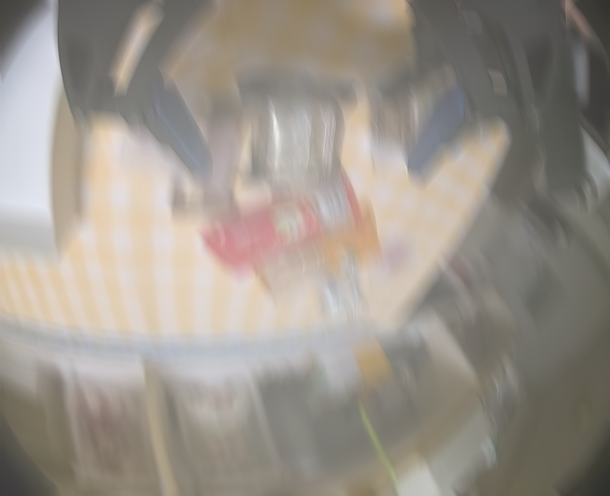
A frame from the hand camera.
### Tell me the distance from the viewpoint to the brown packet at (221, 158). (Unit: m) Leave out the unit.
0.143

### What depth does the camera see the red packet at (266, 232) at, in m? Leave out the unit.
0.171

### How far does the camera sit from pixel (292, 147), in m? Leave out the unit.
0.136

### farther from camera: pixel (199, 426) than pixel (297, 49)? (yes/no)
Yes.

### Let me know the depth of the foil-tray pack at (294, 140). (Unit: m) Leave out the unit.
0.134

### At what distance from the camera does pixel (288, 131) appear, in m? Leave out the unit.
0.130

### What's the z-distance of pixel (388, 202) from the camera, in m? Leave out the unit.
0.229

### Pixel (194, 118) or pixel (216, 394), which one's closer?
pixel (194, 118)

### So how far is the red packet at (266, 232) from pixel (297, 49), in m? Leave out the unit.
0.137

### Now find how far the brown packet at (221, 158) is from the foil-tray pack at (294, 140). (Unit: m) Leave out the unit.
0.052

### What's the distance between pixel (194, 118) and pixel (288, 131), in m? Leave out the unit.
0.063

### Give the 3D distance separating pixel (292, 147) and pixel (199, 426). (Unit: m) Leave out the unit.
0.392

